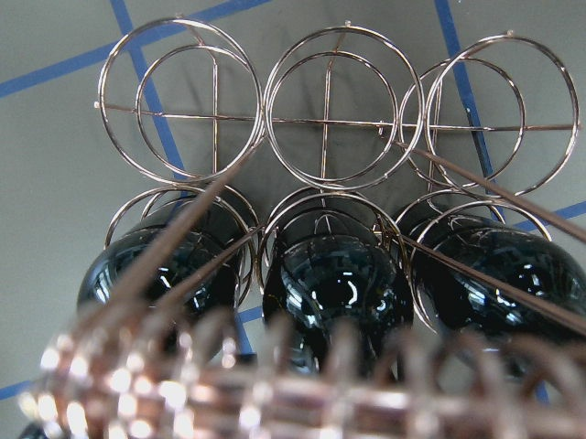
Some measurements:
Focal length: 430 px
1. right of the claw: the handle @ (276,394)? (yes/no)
No
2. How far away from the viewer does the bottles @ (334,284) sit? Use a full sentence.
The estimated depth of the bottles @ (334,284) from the camera is 18.4 cm.
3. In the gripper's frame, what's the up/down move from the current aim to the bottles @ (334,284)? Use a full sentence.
Viewed through the wrist-mounted camera, the bottles @ (334,284) are displaced vertically from the gripper's boresight by 2.7 cm up.
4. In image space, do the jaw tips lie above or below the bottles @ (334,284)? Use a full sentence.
In the shot, the jaw tips are below the bottles @ (334,284).
